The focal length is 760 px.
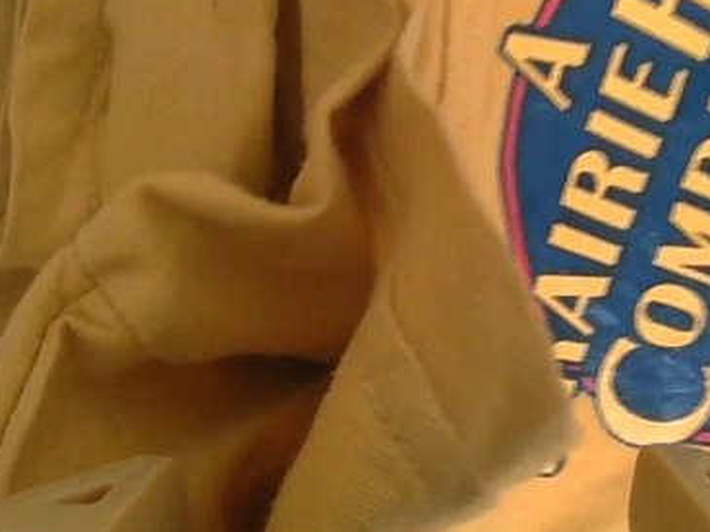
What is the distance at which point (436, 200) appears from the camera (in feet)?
0.302

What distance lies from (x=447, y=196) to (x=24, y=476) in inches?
2.86

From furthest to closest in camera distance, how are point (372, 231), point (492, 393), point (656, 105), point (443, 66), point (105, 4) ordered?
point (656, 105) > point (443, 66) > point (105, 4) > point (372, 231) > point (492, 393)

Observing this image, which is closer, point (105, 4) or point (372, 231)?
point (372, 231)

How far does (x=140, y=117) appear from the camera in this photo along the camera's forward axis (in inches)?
5.35

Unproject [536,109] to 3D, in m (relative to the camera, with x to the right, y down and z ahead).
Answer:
(0.045, -0.038, 0.180)

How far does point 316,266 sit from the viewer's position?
109 mm

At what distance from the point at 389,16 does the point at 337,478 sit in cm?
6.6

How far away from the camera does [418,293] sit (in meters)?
0.090

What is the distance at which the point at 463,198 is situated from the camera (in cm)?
9.0

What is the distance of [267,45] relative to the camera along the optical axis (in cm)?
13.3

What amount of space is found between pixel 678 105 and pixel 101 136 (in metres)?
0.143

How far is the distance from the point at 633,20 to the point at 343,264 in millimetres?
120

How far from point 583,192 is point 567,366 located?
46 millimetres

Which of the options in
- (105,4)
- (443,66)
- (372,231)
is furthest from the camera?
(443,66)

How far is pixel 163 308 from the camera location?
111 mm

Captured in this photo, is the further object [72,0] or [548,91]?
[548,91]

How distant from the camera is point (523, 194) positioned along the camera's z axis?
0.184 m

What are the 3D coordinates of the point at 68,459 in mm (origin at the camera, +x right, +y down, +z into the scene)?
(-42, 28, 114)

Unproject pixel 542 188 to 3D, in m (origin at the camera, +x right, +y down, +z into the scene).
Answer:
(0.047, -0.019, 0.185)

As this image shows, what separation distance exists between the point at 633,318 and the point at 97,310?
0.143 m

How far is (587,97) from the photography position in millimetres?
184

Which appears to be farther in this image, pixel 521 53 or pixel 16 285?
pixel 521 53
